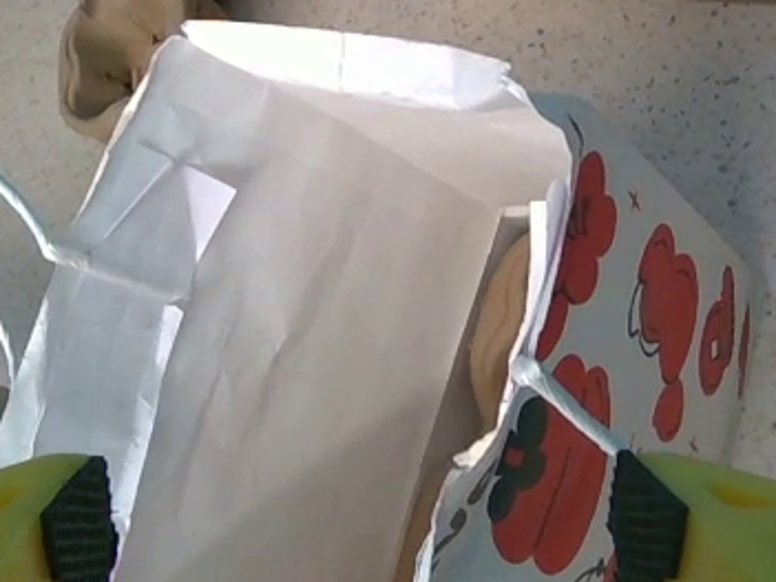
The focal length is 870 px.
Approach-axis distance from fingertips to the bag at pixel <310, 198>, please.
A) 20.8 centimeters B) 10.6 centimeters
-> A
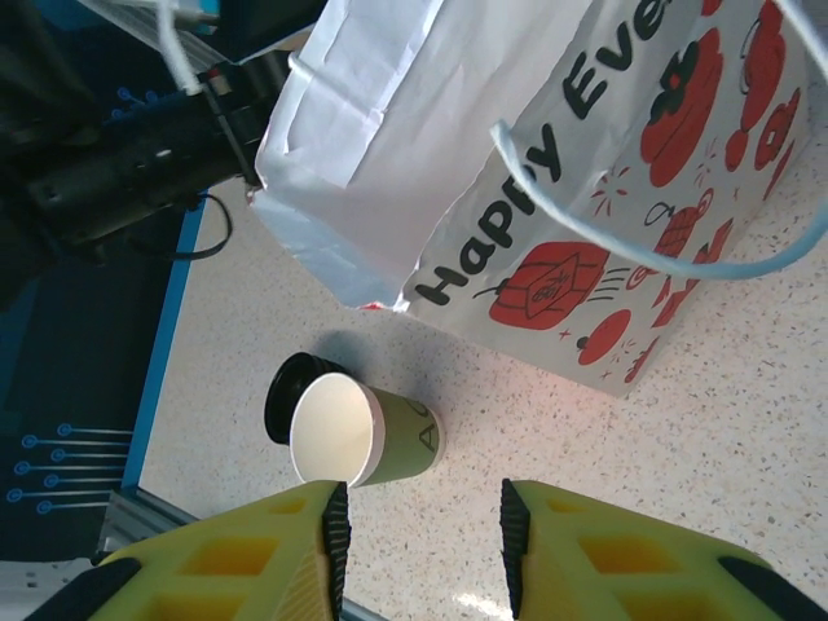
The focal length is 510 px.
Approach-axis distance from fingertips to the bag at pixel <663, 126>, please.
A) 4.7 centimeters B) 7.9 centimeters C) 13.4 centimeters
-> C
